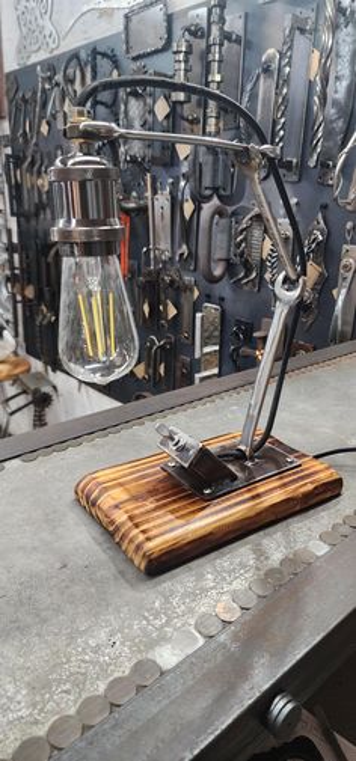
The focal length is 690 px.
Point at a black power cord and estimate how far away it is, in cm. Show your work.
Pixel: (273, 172)
Edges: (168, 79), (270, 431)
Apparent size = √((270 − 168)² + (431 − 79)²) = 366 px
Real size ≈ 30.0 cm
Depth = focal length × real size / apparent size = 690 × 30.0 / 366 = 56.6 cm
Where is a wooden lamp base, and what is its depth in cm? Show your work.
Pixel: (187, 516)
Edges: (94, 516), (341, 488)
Apparent size = √((341 − 94)² + (516 − 488)²) = 249 px
Real size ≈ 20.8 cm
Depth = focal length × real size / apparent size = 690 × 20.8 / 249 = 57.6 cm
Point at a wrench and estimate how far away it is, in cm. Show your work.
Pixel: (269, 359)
Edges: (243, 452), (284, 272)
Apparent size = √((284 − 243)² + (452 − 272)²) = 185 px
Real size ≈ 16.8 cm
Depth = focal length × real size / apparent size = 690 × 16.8 / 185 = 62.7 cm
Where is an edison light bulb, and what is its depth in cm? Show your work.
Pixel: (92, 272)
Edges: (80, 154), (101, 383)
Apparent size = √((101 − 80)² + (383 − 154)²) = 230 px
Real size ≈ 18.5 cm
Depth = focal length × real size / apparent size = 690 × 18.5 / 230 = 55.5 cm
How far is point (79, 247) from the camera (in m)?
0.498
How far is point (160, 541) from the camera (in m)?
0.526
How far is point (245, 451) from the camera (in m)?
0.649
